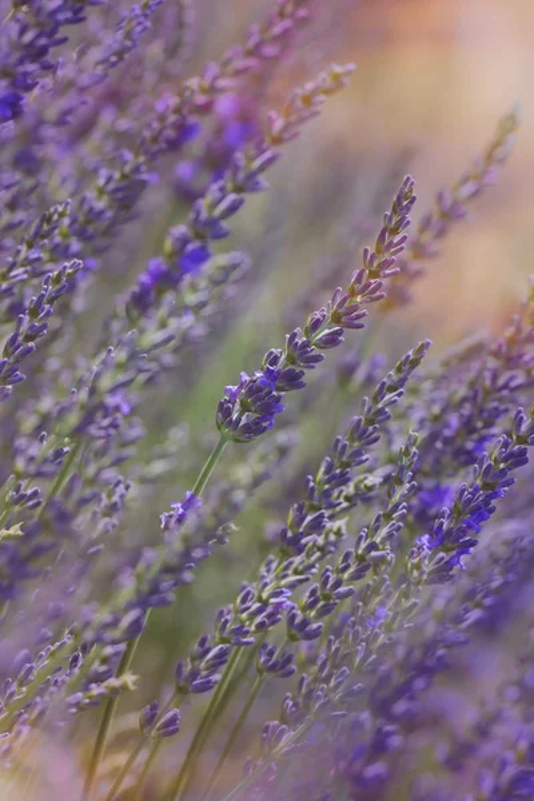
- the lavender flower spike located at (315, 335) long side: 0.063 m
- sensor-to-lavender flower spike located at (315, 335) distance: 0.263 m
